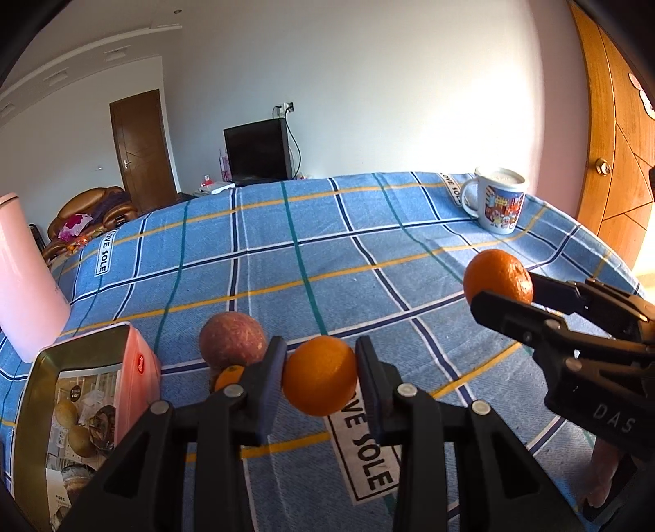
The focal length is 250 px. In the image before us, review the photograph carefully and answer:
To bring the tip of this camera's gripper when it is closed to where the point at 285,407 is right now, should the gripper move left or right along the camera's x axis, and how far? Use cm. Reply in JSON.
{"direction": "left", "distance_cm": 2.3}

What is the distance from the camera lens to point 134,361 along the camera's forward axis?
13.4cm

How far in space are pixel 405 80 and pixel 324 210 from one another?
1072mm

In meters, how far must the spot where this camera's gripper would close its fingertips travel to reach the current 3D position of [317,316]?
0.087

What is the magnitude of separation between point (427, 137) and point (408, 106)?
18.4cm

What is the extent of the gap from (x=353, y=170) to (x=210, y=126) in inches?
74.17

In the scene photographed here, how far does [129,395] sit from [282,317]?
5.64 inches

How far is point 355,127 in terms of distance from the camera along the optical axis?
1.186 meters

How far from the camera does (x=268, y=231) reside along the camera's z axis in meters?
0.325

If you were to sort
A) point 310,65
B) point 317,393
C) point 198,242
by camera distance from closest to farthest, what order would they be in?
point 317,393 → point 198,242 → point 310,65

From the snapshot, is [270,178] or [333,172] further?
[270,178]

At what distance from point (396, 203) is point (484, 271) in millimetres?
281

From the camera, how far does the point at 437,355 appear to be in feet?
0.561

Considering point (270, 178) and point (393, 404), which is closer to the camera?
point (393, 404)

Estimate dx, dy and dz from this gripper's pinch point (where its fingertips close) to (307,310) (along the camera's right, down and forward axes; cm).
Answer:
(-1.2, -0.7, 9.3)

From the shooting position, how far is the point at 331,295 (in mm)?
239

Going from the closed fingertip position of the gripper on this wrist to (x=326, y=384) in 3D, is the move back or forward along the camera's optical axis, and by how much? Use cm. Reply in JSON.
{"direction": "back", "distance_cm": 3.1}

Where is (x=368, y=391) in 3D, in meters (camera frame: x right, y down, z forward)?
(0.018, 0.042, 0.086)

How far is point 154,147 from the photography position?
2.990 metres

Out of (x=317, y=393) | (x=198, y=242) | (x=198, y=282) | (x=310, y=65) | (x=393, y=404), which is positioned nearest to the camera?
(x=393, y=404)

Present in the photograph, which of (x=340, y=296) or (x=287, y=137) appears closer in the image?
(x=340, y=296)

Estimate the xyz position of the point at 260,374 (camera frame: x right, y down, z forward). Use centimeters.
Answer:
(-2.3, 3.6, 8.8)

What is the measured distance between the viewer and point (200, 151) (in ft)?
8.300

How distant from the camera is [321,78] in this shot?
1.118 meters

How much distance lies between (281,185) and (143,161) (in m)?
4.171

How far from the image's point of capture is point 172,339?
19.8 cm

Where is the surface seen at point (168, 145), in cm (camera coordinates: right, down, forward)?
(-252.8, -223.2, 314.2)
